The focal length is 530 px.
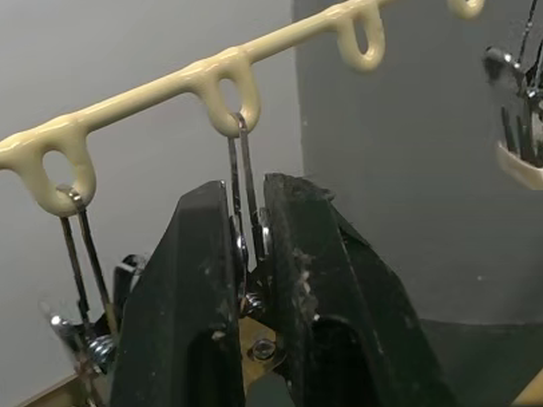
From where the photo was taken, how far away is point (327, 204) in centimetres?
8.6

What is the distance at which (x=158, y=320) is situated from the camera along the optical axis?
0.067 metres

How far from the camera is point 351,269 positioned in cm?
7.3

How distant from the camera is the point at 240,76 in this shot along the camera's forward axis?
0.399 feet

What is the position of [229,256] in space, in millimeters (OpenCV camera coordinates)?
(-6, 8, 77)

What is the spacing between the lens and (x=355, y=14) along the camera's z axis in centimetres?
14.0

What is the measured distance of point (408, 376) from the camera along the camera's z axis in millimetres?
62

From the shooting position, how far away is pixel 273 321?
0.290ft

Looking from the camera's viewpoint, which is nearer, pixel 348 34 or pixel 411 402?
pixel 411 402

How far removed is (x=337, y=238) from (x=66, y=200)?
6.5 centimetres

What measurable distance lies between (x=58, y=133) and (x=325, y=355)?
0.067 metres

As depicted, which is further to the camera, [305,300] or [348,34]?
[348,34]

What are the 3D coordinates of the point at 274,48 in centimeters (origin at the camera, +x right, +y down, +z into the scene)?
(0.1, -3.8, 12.9)

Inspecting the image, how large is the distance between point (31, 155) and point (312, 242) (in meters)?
0.058

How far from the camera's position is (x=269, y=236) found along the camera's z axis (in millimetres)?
87

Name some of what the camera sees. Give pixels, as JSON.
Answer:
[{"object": "small metal clips", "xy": [250, 188]}]

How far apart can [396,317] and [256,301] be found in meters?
0.029
